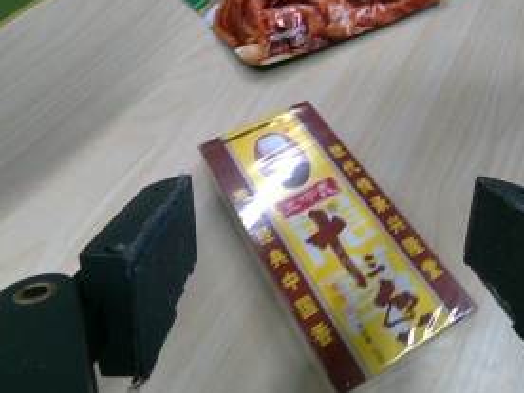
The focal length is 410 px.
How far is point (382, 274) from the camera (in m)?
0.151
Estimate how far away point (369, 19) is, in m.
0.274
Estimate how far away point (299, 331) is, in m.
0.143
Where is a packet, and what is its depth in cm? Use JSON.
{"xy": [373, 295], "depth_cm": 14.6}
